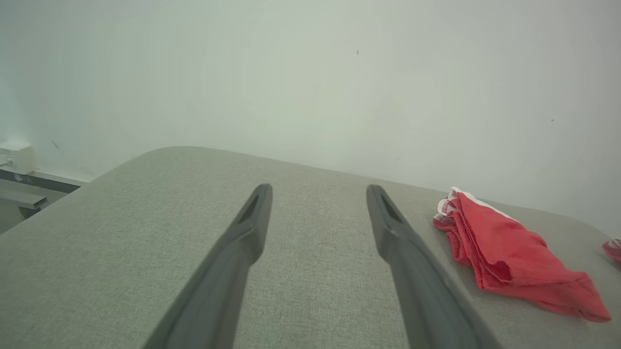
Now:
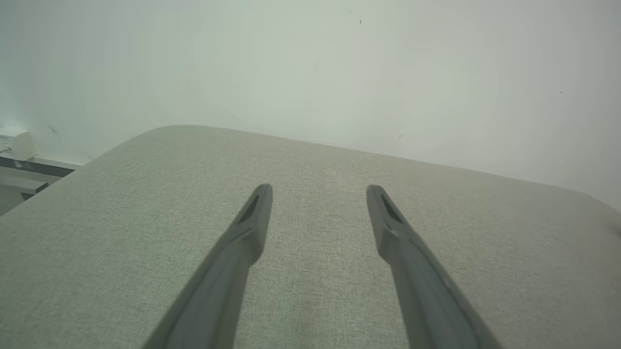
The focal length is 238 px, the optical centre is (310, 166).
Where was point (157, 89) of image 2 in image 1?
[160, 110]
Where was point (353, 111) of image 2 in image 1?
[350, 135]
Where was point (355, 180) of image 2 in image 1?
[349, 206]
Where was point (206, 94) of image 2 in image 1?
[207, 116]
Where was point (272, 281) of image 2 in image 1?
[261, 311]
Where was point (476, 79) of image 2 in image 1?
[469, 106]
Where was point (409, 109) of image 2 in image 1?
[404, 134]
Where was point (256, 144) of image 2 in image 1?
[254, 167]
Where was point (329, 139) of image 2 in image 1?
[326, 161]
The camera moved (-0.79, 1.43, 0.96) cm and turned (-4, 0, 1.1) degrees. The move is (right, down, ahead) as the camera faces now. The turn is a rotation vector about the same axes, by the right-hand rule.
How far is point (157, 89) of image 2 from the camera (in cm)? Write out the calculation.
In image 1: (160, 110)
Lens distortion: small
With the camera's turn undone = (160, 110) rotated by (4, 0, -1.1) degrees = (156, 95)
Parallax in y = 95 - 89 = 6 px, too small to triangulate
Depth ≈ 62.6 cm
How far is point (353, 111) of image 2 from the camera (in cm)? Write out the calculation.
In image 1: (350, 135)
Lens distortion: small
With the camera's turn undone = (350, 135) rotated by (4, 0, -1.1) degrees = (350, 117)
Parallax in y = 117 - 111 = 6 px, too small to triangulate
Depth ≈ 63.5 cm
